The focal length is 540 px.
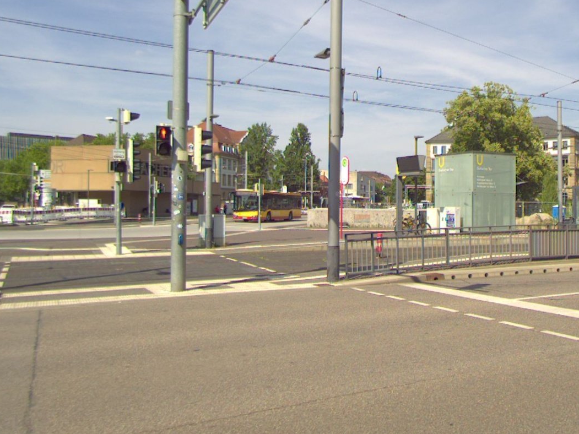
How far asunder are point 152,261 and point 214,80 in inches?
331

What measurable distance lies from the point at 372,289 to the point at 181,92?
502 cm

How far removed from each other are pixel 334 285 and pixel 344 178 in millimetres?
13329

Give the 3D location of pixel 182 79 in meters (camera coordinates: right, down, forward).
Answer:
(-1.98, -2.48, 10.43)

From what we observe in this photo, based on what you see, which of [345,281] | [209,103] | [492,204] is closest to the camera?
[345,281]

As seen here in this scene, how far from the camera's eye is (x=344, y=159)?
23.1 m

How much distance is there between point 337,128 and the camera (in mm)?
11608

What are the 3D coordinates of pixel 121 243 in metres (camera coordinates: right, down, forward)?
(-5.93, 0.90, 20.42)

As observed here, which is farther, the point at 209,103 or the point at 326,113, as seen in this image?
the point at 209,103

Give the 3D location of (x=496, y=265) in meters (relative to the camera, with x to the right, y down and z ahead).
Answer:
(5.01, 1.14, 12.68)

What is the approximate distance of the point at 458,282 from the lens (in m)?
10.4

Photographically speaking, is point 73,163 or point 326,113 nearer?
point 326,113

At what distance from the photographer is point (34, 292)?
10081mm

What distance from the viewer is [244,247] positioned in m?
19.6

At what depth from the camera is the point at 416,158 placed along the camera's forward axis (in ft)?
76.1

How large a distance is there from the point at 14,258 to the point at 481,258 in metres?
13.1

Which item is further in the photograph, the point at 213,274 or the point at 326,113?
the point at 213,274

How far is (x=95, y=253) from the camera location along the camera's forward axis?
18247mm

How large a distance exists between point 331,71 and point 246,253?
319 inches

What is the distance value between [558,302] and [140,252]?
1363cm

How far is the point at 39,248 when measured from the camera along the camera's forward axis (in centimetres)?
1880

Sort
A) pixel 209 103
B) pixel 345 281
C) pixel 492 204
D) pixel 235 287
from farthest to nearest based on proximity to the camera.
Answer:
pixel 492 204, pixel 209 103, pixel 345 281, pixel 235 287

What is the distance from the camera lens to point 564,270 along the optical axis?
40.2ft
